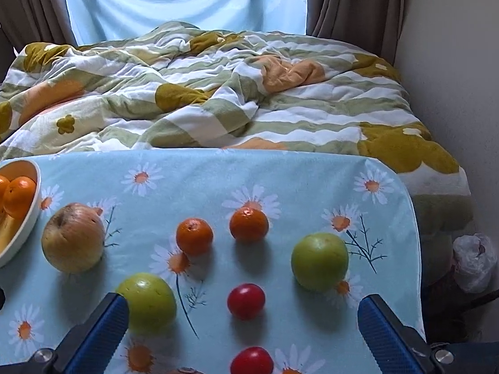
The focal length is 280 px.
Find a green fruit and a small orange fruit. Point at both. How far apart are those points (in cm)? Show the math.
Green fruit: at (319, 262), depth ≈ 22.2 cm
Small orange fruit: at (194, 234), depth ≈ 25.6 cm
Gap across the image ≈ 11.1 cm
Depth gap = 25.6 - 22.2 = 3.4 cm
Total distance = sqrt(gap across the image^2 + depth gap^2) = sqrt(11.1^2 + 3.4^2) = 11.6 cm
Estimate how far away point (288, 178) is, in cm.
32.6
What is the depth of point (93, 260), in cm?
24.7
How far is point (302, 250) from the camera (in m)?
0.233
